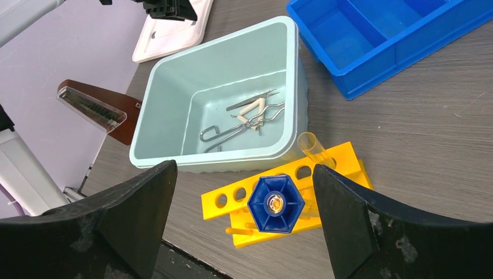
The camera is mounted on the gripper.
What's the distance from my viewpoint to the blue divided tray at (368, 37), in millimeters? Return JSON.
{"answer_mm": 422}
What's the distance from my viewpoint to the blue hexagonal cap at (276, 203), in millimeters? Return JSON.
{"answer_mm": 234}
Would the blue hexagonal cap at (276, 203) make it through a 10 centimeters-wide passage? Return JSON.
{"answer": true}
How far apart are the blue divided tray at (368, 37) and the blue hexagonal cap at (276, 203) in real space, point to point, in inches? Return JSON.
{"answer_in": 13.7}
